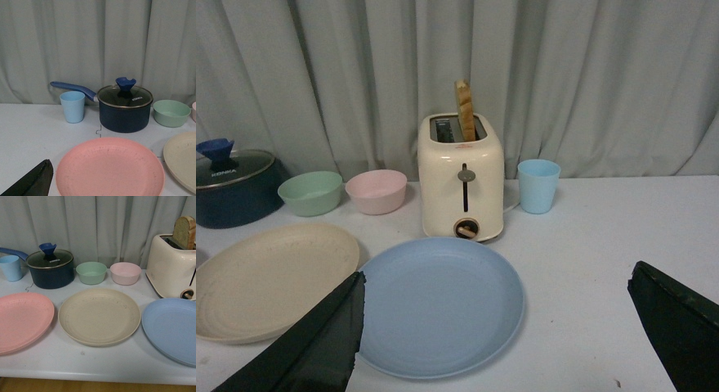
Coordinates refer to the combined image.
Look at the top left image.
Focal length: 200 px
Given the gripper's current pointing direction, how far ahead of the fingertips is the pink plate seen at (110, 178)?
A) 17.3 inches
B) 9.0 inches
B
